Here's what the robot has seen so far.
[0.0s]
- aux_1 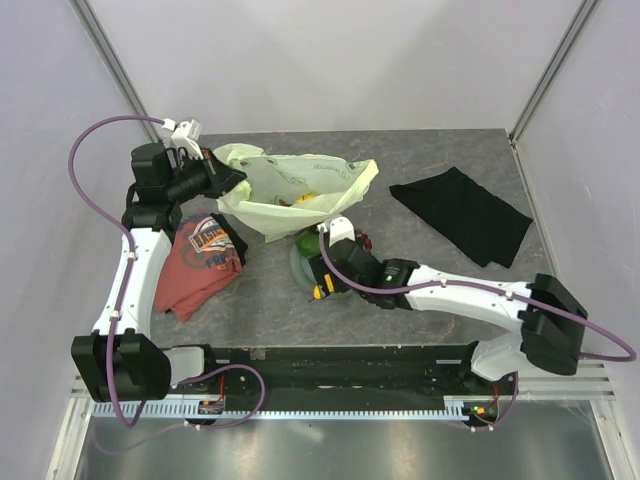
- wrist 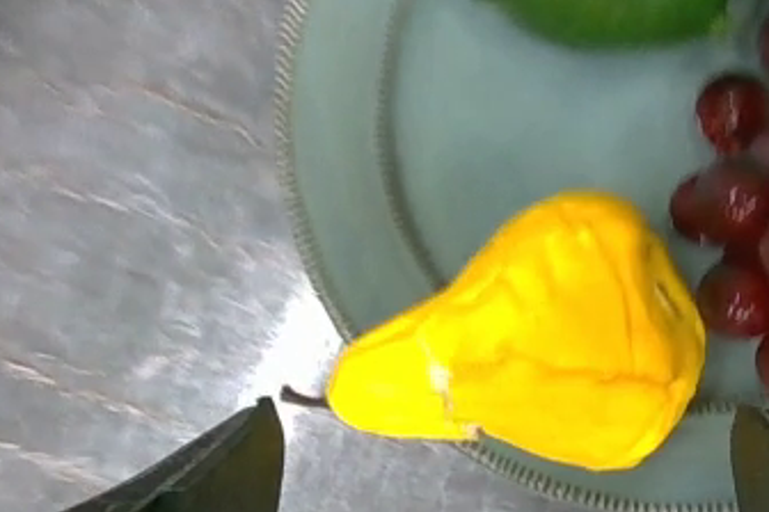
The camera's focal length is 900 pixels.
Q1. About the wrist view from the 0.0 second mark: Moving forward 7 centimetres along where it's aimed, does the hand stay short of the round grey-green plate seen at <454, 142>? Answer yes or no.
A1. yes

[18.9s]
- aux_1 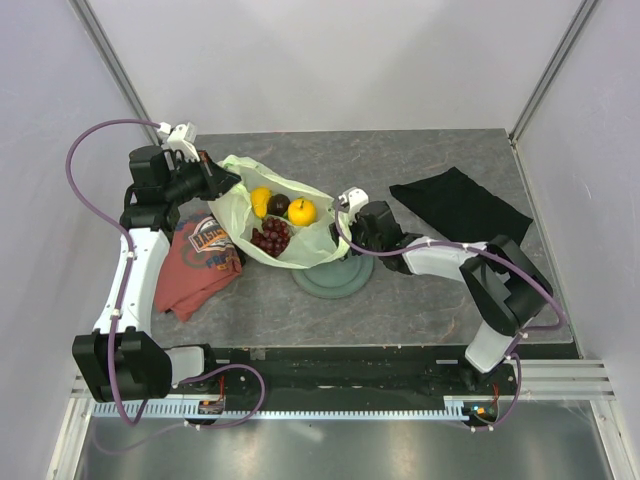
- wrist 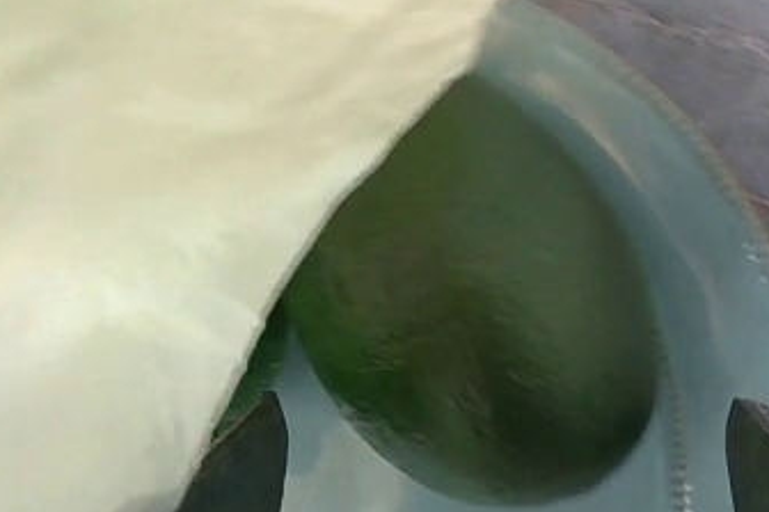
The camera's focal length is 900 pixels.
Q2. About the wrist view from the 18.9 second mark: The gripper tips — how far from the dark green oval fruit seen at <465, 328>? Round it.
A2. about 2 centimetres

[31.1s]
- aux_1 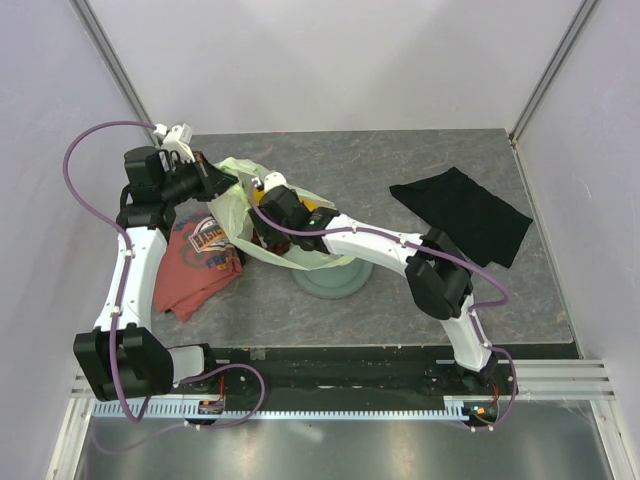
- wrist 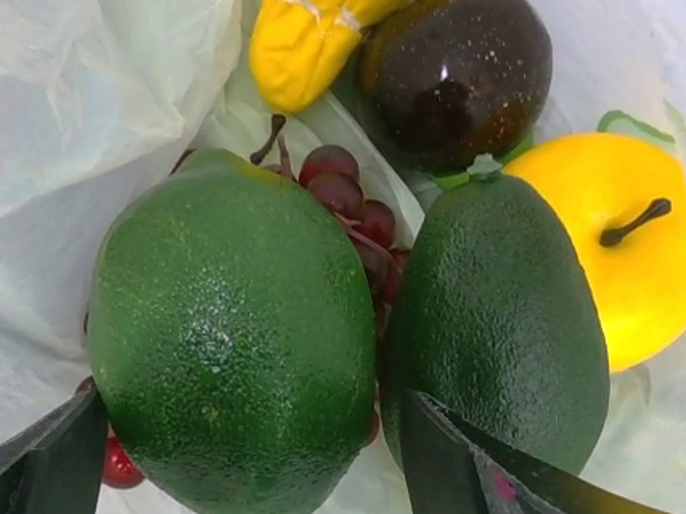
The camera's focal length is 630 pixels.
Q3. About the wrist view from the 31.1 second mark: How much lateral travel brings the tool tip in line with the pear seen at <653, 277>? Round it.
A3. 11 centimetres to the right

